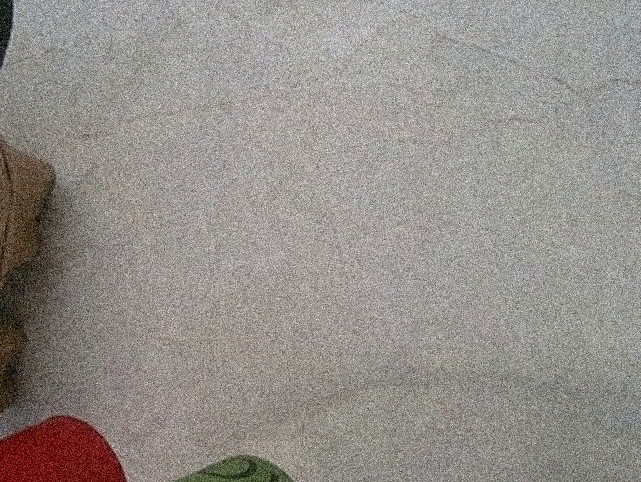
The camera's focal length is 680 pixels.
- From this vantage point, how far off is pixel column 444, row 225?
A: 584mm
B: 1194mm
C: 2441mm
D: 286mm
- D
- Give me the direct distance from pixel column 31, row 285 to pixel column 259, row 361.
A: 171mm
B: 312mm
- A
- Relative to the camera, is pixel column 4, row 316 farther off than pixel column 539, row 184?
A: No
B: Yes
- B
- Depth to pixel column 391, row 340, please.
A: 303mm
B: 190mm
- A
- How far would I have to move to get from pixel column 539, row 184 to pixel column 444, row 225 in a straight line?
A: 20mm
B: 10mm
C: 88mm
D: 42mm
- D
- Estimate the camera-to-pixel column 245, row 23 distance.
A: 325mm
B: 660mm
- A
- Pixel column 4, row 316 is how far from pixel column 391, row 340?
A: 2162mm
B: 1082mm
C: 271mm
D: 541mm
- C
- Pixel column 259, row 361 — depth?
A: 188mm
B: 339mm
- B
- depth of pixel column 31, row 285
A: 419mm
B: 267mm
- A
